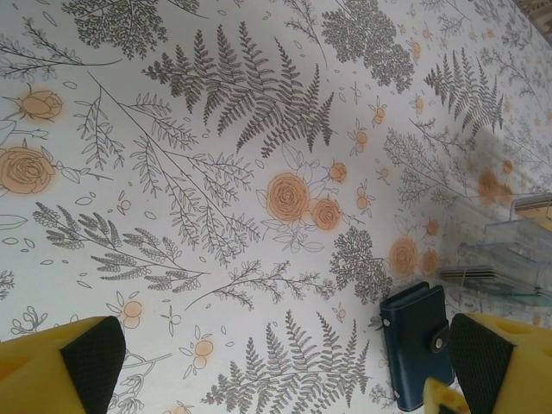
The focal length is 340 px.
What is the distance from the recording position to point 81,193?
0.667 feet

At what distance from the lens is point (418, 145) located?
35.5cm

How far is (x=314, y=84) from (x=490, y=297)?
34.2cm

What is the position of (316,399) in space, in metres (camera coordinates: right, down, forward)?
(0.032, 0.164, 0.284)

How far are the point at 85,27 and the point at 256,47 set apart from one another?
0.118 metres

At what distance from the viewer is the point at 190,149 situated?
0.776ft

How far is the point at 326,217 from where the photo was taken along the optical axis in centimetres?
29.4

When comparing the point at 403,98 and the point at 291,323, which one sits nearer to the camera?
the point at 291,323

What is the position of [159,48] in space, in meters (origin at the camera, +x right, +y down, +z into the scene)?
(-0.082, -0.108, 0.227)

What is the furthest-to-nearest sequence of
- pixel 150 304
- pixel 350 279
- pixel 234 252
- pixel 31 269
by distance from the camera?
pixel 350 279
pixel 234 252
pixel 150 304
pixel 31 269

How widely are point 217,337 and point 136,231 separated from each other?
96 millimetres

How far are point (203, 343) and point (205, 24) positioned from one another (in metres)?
0.231

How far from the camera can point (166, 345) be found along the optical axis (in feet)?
0.740

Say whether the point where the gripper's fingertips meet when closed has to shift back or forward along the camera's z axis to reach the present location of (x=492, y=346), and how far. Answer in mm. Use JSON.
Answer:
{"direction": "back", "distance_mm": 19}

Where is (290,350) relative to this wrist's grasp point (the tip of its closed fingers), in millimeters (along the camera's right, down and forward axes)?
(7, 82, 179)

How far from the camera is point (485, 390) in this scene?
0.078 metres

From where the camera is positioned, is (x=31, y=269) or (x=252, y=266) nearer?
(x=31, y=269)

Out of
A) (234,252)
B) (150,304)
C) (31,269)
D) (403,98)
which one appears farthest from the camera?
(403,98)

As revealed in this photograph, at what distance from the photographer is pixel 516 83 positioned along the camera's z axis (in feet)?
1.497

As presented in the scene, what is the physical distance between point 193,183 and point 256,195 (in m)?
0.050

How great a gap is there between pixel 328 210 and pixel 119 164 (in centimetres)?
16.8

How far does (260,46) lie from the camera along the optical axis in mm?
265

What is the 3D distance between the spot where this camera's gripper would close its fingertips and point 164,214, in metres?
0.158

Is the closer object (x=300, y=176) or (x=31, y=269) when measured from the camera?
(x=31, y=269)

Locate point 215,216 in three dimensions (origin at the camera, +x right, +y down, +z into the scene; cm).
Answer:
(-4.6, 0.6, 24.4)

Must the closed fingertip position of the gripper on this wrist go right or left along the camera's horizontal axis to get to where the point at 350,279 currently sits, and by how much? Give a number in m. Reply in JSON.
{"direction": "right", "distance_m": 0.063}

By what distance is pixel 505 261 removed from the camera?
1.093ft
